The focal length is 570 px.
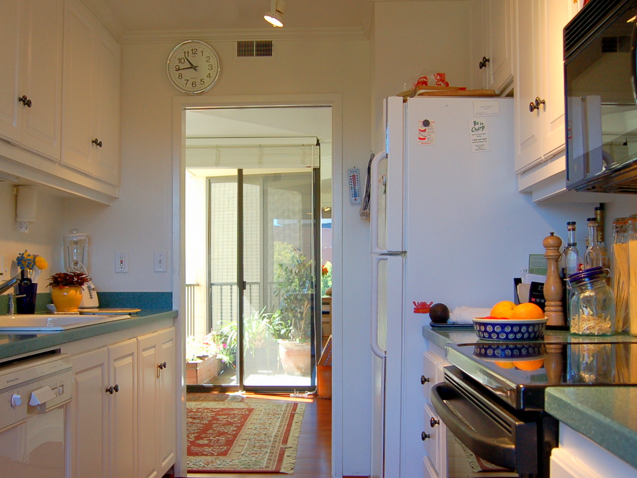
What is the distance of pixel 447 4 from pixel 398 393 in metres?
1.95

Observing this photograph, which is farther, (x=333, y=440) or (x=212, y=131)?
(x=212, y=131)

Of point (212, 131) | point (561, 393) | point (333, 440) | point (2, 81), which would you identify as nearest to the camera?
point (561, 393)

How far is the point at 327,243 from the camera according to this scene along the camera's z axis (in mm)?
7116

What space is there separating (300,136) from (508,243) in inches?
129

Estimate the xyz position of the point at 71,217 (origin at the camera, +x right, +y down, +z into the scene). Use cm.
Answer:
(-139, -12, 321)

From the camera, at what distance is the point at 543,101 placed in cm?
182

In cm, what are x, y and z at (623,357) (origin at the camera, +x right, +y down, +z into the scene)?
(66, 25, 125)

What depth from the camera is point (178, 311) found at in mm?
3193

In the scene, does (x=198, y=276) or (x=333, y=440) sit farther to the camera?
(x=198, y=276)

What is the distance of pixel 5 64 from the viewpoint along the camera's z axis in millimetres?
2034

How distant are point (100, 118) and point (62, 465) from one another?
1.78 meters

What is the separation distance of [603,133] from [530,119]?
0.61 meters

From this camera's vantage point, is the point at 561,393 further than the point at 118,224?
No

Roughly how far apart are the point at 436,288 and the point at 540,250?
0.41 metres

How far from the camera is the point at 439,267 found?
212 centimetres

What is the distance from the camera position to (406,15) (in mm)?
2912

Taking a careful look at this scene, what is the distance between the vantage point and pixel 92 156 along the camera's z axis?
2852mm

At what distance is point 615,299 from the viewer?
5.73ft

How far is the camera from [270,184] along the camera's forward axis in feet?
17.1

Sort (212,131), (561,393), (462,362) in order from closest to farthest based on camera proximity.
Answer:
1. (561,393)
2. (462,362)
3. (212,131)

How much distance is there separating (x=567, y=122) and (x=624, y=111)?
30 cm

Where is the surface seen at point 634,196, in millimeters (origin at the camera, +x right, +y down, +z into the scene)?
(1018, -138, 1872)
